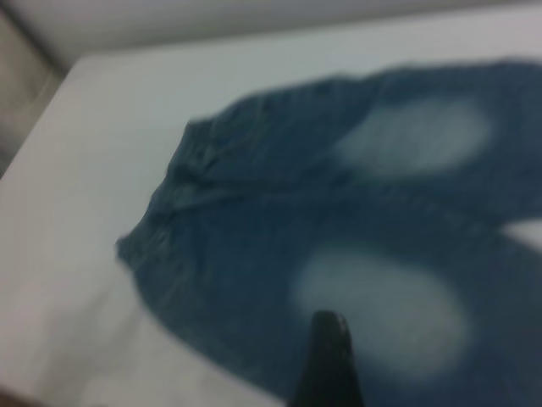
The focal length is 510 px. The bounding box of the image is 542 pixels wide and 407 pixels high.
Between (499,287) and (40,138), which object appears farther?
(40,138)

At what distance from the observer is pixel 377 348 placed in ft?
0.339

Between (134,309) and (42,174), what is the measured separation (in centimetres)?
36.5

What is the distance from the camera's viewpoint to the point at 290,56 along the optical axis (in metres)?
0.770

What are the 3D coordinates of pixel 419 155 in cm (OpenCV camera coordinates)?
(16.7, -5.7, 56.3)

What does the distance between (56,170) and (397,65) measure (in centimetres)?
55.3

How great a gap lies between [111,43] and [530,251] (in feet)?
2.824

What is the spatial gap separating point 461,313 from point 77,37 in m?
0.909

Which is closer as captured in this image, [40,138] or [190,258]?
[190,258]

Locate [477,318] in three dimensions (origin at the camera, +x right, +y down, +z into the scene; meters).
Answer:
(0.179, 0.094, 0.443)

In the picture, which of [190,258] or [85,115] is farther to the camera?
[85,115]

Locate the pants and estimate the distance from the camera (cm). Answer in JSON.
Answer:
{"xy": [253, 237], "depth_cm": 59.6}

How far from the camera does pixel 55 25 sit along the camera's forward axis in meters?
1.019

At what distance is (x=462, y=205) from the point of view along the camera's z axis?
50.6 cm

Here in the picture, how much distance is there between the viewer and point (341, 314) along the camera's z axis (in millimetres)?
500

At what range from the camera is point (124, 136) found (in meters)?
0.823

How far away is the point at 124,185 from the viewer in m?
0.752

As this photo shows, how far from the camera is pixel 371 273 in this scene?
508mm
